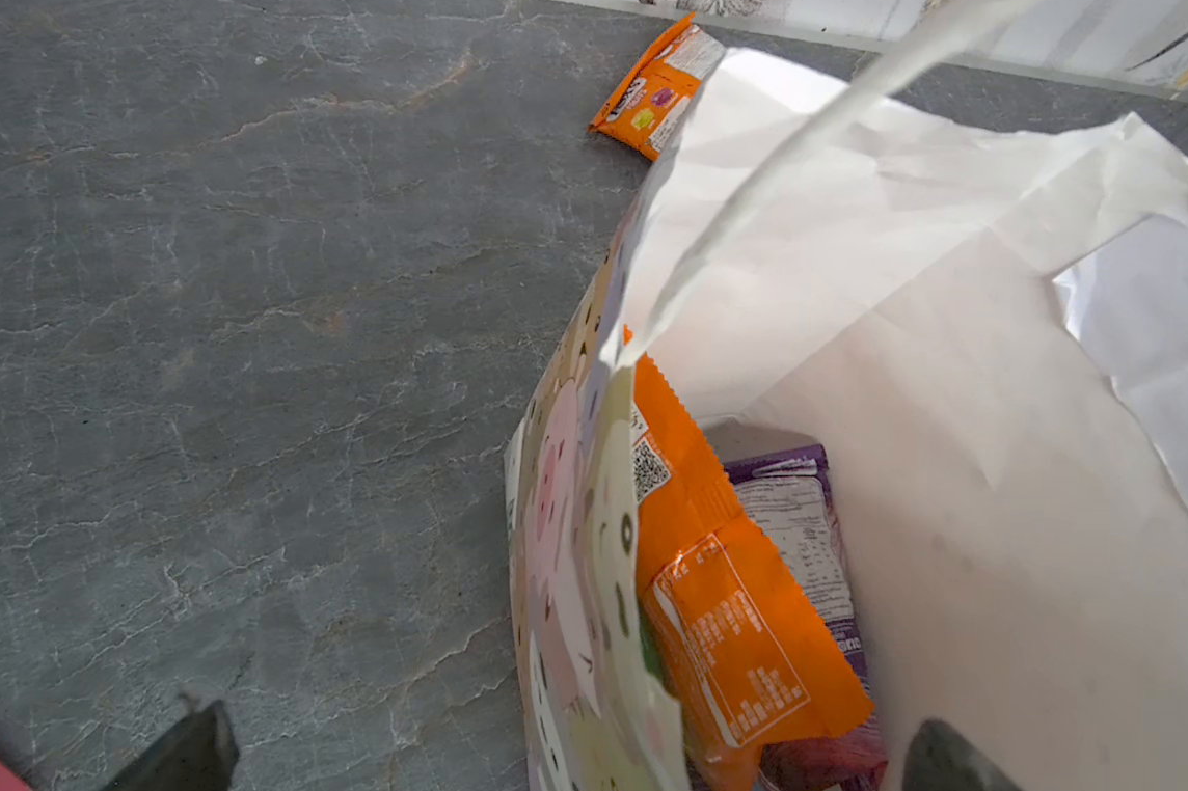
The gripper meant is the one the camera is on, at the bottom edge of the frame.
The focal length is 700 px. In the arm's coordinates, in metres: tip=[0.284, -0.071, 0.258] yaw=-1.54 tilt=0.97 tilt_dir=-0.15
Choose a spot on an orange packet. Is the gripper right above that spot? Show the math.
Orange packet: pixel (639, 117)
Where the gripper would land: (418, 748)
Gap right in the picture ≈ 0.115 m
Gap up in the picture ≈ 0.354 m
Picture right, in the arm's axes = (cos(yaw), sin(yaw)) = (cos(-1.54), sin(-1.54)) = (0.031, -1.000)
Picture up, in the arm's axes = (-sin(yaw), cos(yaw)) = (1.000, 0.031)
Move = gap right × picture right + gap up × picture up = 0.115 × (0.031, -1.000) + 0.354 × (1.000, 0.031) = (0.358, -0.104) m
New position = tip + move = (0.284, -0.071) + (0.358, -0.104) = (0.642, -0.175) m
Length of the move = √(0.358² + (-0.104)²) = 0.373 m
Lined up (within 0.02 m)? 0.373 ≥ 0.02, so no
